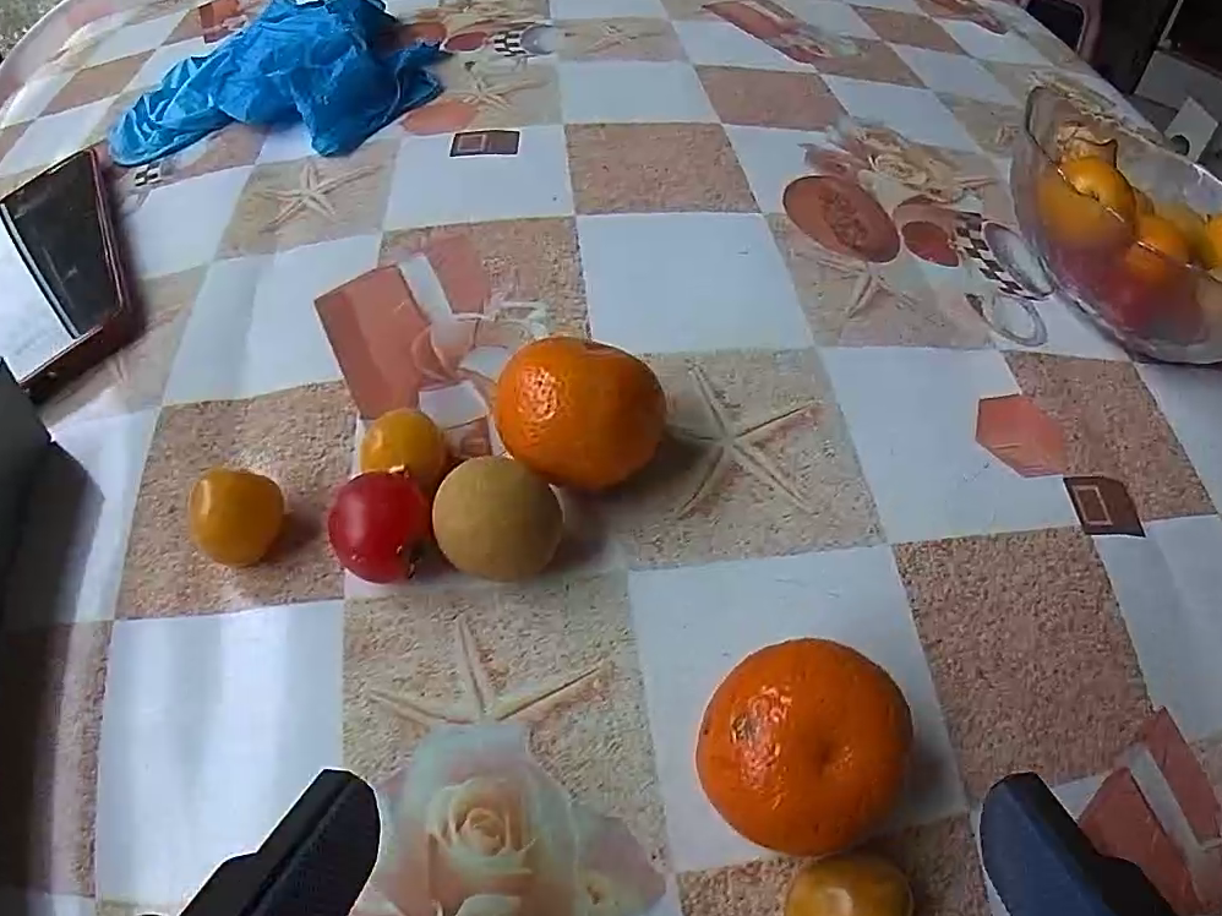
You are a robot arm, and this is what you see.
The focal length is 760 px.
- Would turning the camera right reduce the error in centring the yellow fruit at [232, 507]?
A) yes
B) no
- B
- If the yellowish fruit at [497, 518] and the yellow fruit at [232, 507] were packed into a tray keeping their left-to-right order from the photo, which end would the yellowish fruit at [497, 518] go in, left or right?
A) left
B) right
- B
- If the image were rotated a full 360 degrees, which side would the red tomato at [381, 518] be on, right or left?
A) right
B) left
- B
- Would the red tomato at [381, 518] survive a crop that discards the left half of the image?
A) no
B) yes
- A
